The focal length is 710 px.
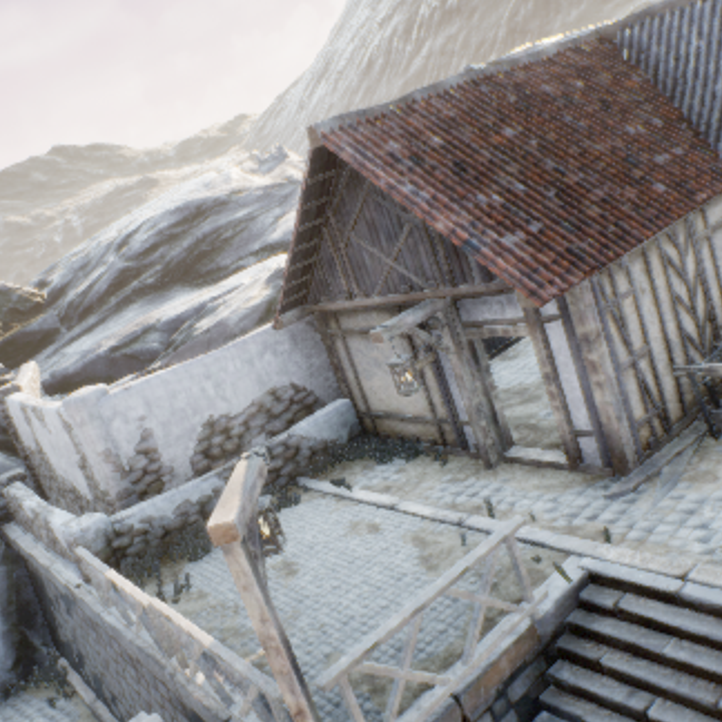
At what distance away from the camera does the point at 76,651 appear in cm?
1468

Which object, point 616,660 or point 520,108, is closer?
point 616,660

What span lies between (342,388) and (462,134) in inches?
219

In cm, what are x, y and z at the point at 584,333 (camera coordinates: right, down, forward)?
(290, -37, 1002)

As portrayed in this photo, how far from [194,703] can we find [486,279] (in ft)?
22.5

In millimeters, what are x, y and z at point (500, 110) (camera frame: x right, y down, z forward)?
(2190, -4121, 12131)

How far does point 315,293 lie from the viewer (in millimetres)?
13457

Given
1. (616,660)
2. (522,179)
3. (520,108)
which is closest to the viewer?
(616,660)

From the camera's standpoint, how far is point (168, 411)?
42.9ft

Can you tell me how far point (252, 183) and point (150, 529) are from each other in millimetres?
20050

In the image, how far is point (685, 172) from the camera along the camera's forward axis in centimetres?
1193

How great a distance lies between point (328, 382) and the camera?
1481 cm

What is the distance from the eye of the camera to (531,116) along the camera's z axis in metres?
12.2

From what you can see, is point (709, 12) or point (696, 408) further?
point (709, 12)

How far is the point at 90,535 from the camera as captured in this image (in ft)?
39.0

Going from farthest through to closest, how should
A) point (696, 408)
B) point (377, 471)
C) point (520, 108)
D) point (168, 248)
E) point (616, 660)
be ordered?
point (168, 248)
point (377, 471)
point (520, 108)
point (696, 408)
point (616, 660)

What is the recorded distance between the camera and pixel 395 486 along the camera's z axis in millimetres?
12465

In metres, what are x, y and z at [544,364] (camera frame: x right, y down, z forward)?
(2.53, 0.05, 10.63)

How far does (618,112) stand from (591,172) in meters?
2.37

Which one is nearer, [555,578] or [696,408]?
[555,578]

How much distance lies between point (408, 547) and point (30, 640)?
37.3 feet

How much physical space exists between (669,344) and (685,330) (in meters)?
0.48

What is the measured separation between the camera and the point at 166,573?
12.0 meters
